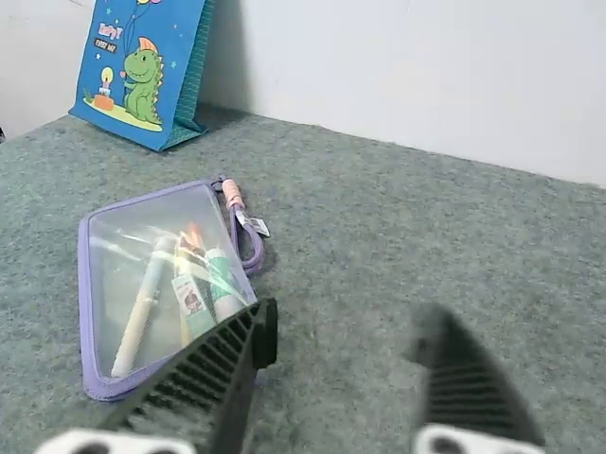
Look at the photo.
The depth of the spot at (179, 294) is 33.8 cm.
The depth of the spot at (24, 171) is 51.7 cm.
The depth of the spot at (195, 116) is 61.4 cm.
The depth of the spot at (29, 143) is 57.6 cm.
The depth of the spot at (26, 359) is 30.7 cm.
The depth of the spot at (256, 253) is 37.0 cm.
